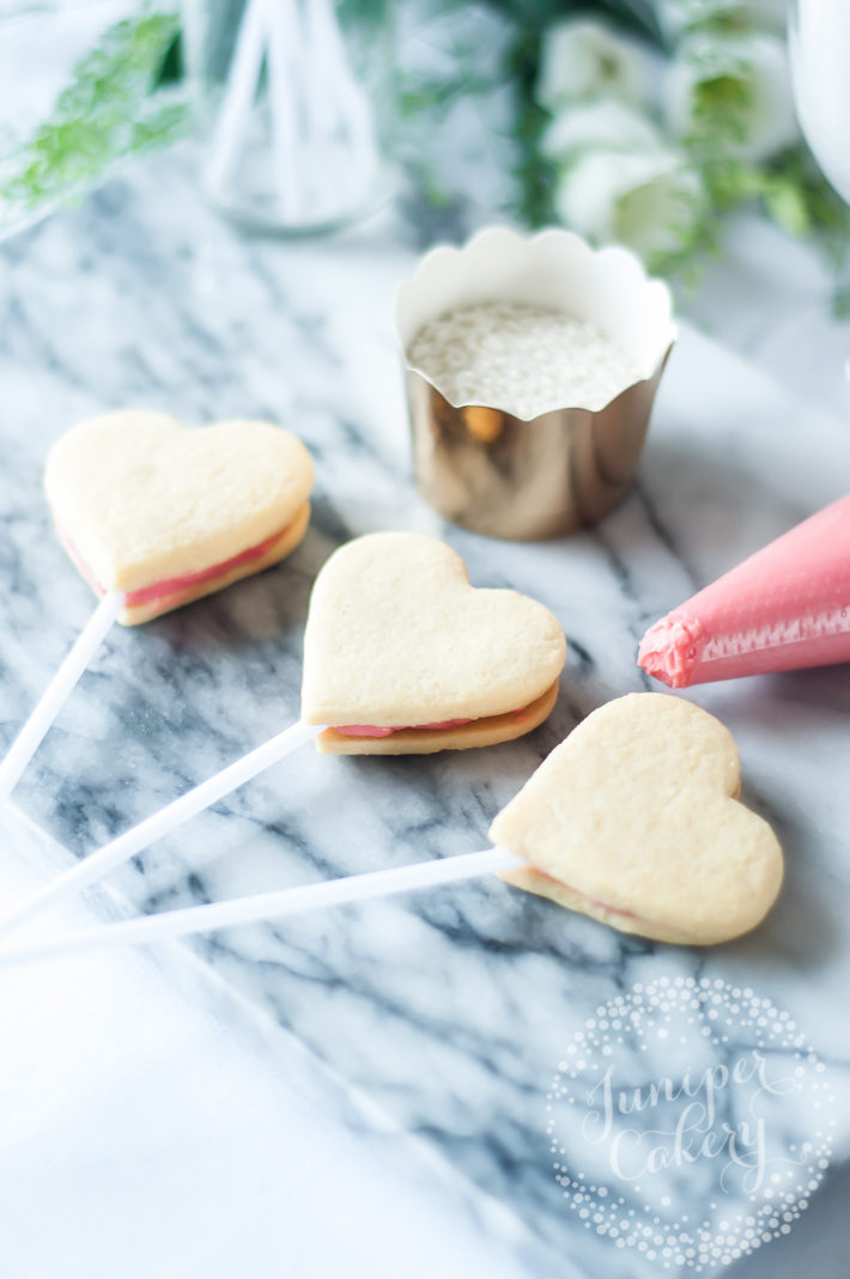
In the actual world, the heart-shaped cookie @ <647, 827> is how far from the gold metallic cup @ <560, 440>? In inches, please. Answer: The heart-shaped cookie @ <647, 827> and the gold metallic cup @ <560, 440> are 3.6 inches apart.
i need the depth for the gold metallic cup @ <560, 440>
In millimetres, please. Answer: The gold metallic cup @ <560, 440> has a depth from the camera of 363 millimetres.
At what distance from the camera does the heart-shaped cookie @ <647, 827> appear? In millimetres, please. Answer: From the viewpoint of this photo, the heart-shaped cookie @ <647, 827> is 318 millimetres away.
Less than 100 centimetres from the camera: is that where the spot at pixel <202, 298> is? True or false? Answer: True.
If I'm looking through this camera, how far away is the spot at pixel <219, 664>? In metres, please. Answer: The spot at pixel <219, 664> appears at a camera distance of 0.361 metres.
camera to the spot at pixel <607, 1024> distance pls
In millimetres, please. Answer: The spot at pixel <607, 1024> has a depth from the camera of 313 millimetres.
